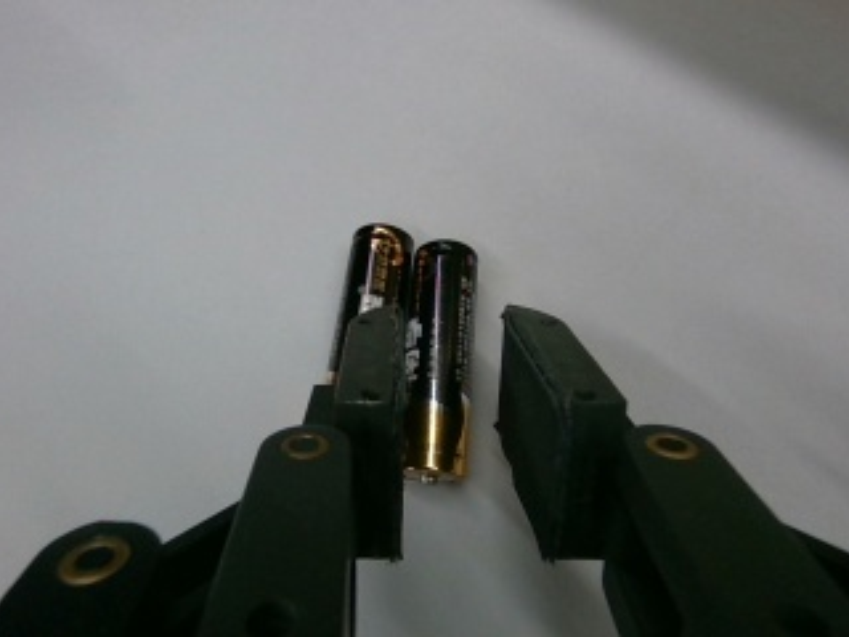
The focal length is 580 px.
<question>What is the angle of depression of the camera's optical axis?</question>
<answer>Approximately 65°.</answer>
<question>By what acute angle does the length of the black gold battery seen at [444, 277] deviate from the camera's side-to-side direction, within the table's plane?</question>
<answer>Approximately 88°.</answer>
